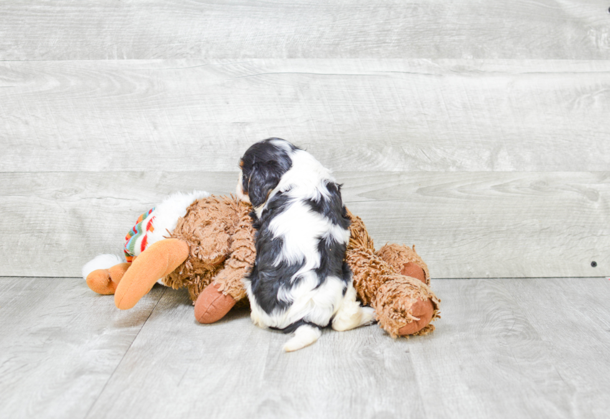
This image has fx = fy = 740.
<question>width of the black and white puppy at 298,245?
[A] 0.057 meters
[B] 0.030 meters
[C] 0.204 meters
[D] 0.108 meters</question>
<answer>[D]</answer>
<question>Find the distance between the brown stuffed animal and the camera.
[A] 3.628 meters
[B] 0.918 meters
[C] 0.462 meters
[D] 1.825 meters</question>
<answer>[B]</answer>
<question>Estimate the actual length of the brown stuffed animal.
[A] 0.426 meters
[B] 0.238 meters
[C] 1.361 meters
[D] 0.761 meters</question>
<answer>[A]</answer>
